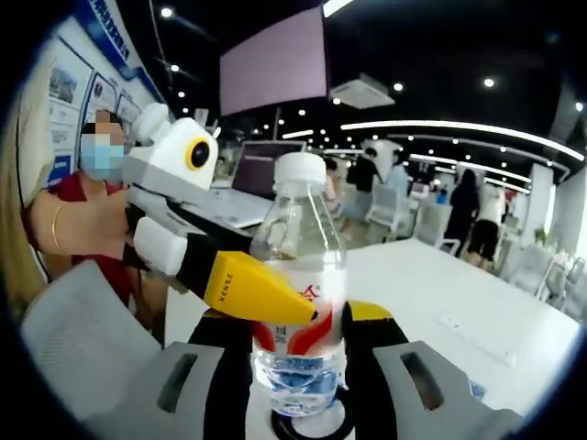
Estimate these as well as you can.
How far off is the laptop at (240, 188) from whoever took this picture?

About 78 cm

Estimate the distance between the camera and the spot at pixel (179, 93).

About 324 cm

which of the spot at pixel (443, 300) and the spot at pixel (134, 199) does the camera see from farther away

The spot at pixel (443, 300)

